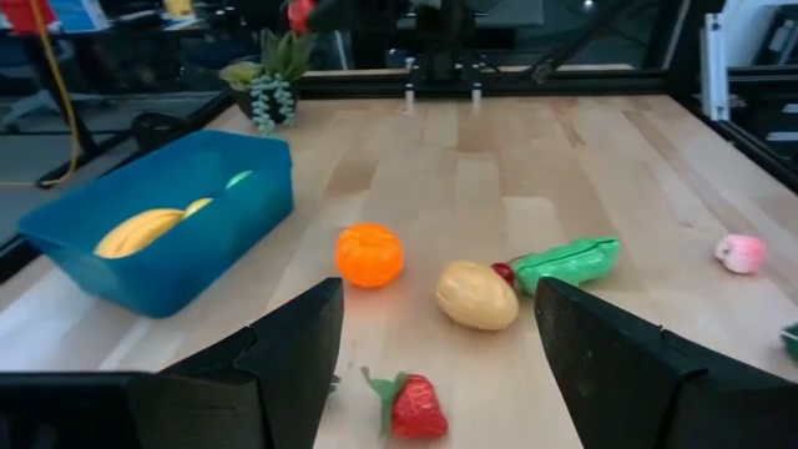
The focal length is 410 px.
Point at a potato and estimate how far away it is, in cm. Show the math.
Pixel: (475, 294)
Edges: (446, 268), (505, 327)
Apparent span = √((505 − 446)² + (327 − 268)²) = 83 px
True span ≈ 5.4 cm
Depth = focal length × true span ÷ apparent span = 410 × 5.4 ÷ 83 = 26.7 cm
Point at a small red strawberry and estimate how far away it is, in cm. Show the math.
Pixel: (414, 417)
Edges: (382, 409), (435, 390)
Apparent span = √((435 − 382)² + (409 − 390)²) = 56 px
True span ≈ 3.0 cm
Depth = focal length × true span ÷ apparent span = 410 × 3.0 ÷ 56 = 22.0 cm
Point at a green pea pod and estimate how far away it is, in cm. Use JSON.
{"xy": [577, 262], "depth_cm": 28.6}
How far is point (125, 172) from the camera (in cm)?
36.2
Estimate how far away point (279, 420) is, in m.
0.07
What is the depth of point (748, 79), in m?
0.60
